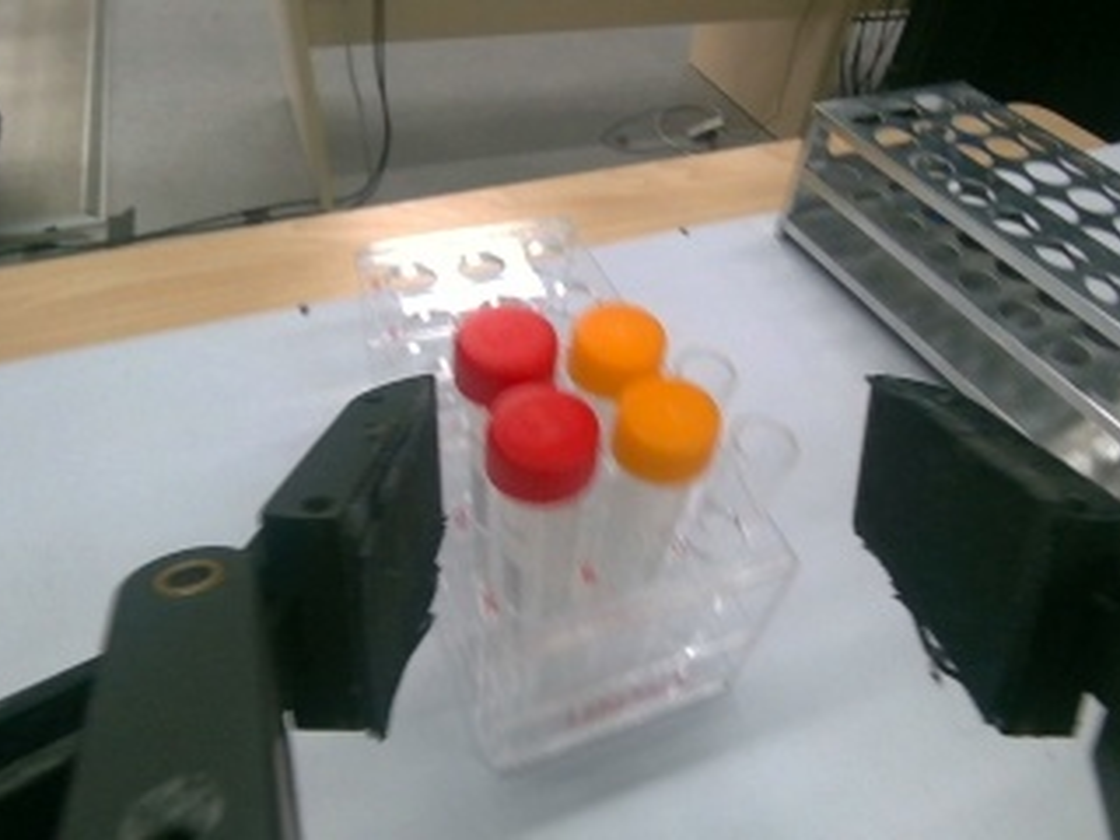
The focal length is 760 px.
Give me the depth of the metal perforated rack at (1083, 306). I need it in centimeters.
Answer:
about 27.1 cm
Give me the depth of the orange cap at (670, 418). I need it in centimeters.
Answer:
about 14.7 cm
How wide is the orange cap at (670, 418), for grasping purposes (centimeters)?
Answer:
about 2.0 cm
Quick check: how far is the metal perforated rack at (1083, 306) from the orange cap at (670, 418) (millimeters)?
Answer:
about 210 mm
